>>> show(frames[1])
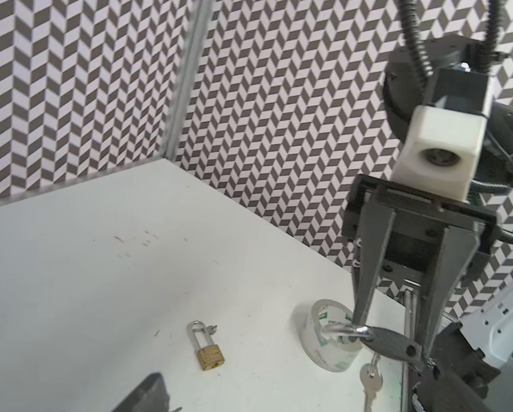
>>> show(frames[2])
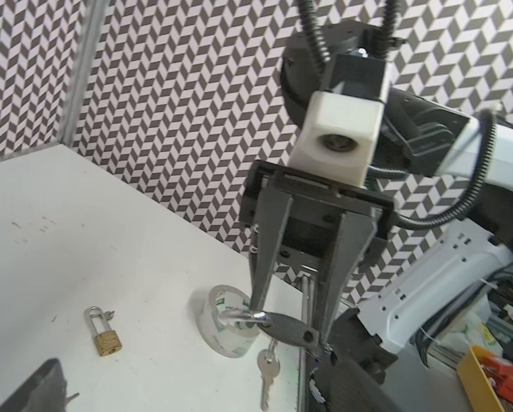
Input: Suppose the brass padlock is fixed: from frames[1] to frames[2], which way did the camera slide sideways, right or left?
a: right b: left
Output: a
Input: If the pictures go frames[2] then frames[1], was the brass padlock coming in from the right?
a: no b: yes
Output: a
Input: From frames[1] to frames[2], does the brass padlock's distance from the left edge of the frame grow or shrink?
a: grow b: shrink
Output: b
